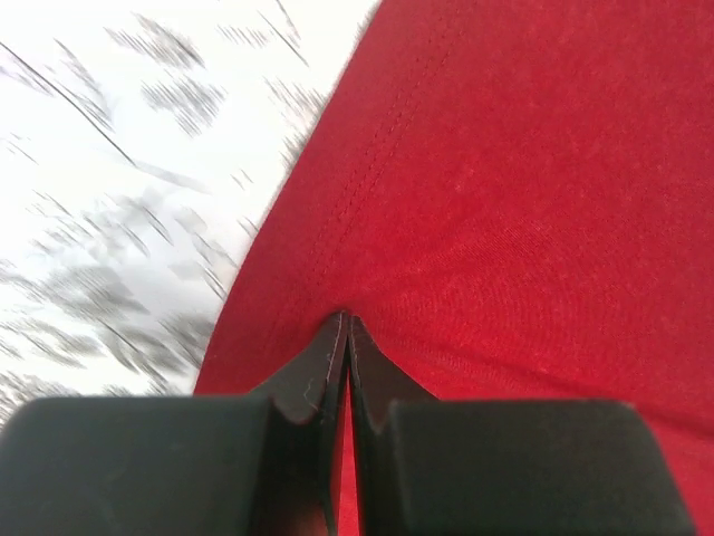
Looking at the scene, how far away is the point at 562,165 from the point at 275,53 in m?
0.097

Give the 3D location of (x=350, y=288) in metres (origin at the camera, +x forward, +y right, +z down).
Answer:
(0.147, 0.001, 0.006)

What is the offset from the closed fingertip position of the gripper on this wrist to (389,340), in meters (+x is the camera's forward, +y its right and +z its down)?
(0.004, 0.016, 0.006)

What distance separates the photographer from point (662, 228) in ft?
0.506

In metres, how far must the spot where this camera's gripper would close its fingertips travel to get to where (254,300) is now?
0.031

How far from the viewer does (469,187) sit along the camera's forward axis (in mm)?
141

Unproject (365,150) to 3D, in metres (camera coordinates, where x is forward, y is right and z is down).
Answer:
(0.133, 0.005, -0.037)

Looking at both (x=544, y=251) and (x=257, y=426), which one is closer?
(x=257, y=426)

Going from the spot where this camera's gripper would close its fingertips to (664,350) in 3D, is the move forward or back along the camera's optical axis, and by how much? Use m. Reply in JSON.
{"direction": "forward", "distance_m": 0.021}

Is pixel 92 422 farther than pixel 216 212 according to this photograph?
No

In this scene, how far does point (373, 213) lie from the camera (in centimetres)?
14.0

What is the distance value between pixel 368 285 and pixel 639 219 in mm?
98

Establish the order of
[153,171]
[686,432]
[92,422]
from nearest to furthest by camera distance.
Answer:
[92,422], [153,171], [686,432]

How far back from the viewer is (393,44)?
12.5 centimetres

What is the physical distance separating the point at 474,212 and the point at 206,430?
0.127 m

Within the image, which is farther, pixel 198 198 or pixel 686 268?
pixel 686 268

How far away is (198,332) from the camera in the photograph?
0.145 metres

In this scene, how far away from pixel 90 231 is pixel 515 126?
0.134 metres

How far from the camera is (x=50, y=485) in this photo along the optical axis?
3.0cm

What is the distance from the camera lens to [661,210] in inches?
5.98

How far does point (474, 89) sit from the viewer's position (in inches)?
5.18

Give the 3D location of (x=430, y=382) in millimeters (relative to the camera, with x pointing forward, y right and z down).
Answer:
(161, 30, 41)

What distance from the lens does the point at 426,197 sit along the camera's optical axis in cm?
14.0

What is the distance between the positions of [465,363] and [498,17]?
113 mm

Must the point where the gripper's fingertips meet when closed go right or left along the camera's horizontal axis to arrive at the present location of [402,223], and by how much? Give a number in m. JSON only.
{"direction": "right", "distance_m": 0.019}

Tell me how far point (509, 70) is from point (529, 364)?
0.339 feet

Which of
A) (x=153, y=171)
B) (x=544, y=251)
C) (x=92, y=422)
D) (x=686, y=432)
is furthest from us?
(x=686, y=432)
